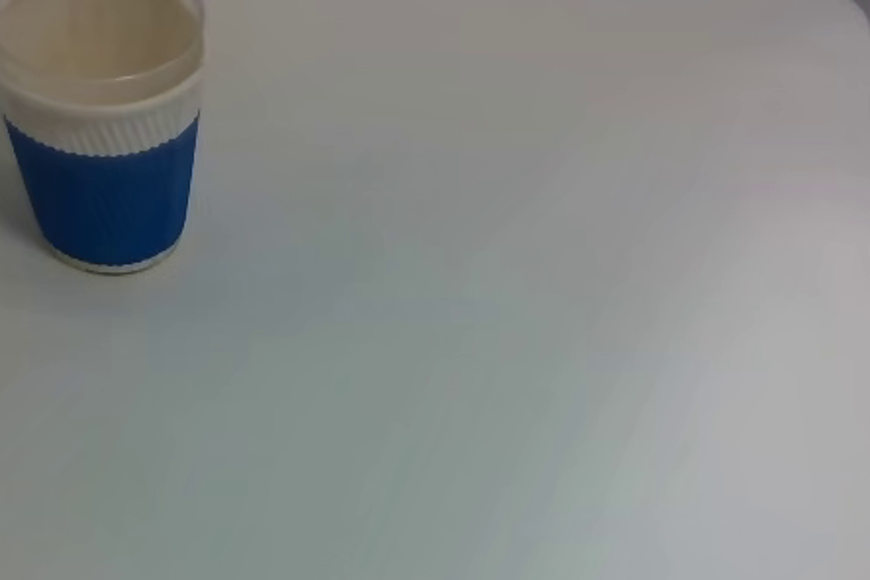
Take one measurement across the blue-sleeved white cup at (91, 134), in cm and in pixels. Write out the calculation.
True size ~ 5.2 cm
Edge pixels: (8, 134), (196, 134)
Size in the image = 196 - 8 = 188 px
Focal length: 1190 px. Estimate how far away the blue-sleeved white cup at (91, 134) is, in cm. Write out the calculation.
Depth = focal length * true size / size in the image = 1190 * 5.2 / 188 = 32.9 cm
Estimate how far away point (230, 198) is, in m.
0.402
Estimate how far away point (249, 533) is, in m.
0.323
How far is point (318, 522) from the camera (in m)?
0.328
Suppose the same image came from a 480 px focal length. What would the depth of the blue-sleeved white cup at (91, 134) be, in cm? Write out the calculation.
Depth = focal length * true size / size in the image = 480 * 5.2 / 188 = 13.3 cm
